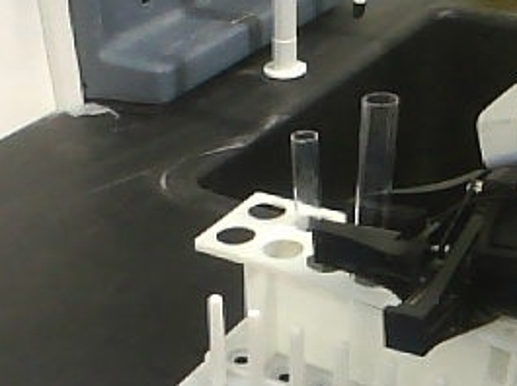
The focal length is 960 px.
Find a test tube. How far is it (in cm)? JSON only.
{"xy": [303, 141], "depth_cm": 53.0}
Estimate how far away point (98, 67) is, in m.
0.94
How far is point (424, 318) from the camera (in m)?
0.40
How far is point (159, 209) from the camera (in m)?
0.79
